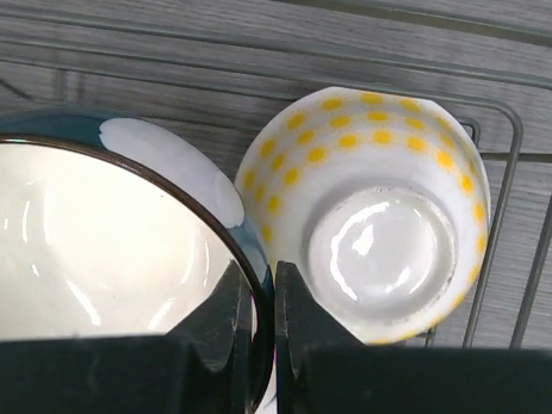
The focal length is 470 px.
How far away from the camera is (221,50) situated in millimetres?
230

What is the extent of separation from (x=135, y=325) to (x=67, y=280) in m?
0.029

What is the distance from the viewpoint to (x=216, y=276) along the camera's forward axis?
0.517ft

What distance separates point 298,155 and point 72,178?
81mm

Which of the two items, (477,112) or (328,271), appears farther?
(477,112)

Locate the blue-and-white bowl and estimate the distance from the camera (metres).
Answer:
(36, 253), 0.157 metres

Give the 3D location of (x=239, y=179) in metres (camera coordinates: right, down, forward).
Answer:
(-0.017, -0.012, 0.212)

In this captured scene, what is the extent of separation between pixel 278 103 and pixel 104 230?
0.375ft

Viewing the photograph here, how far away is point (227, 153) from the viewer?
24.0cm

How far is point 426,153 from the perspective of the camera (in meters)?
0.174

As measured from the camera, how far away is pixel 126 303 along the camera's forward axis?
0.550ft

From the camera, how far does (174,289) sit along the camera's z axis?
0.166 meters

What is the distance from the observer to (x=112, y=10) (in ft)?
0.743

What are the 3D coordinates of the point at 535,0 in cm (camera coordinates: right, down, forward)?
(12.5, -9.9, 22.4)

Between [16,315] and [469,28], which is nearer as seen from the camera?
[16,315]

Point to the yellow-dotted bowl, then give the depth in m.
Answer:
[386,245], 0.172 m

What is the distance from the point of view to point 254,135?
0.781ft

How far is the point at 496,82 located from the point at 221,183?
0.574 ft

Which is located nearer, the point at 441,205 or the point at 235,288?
the point at 235,288
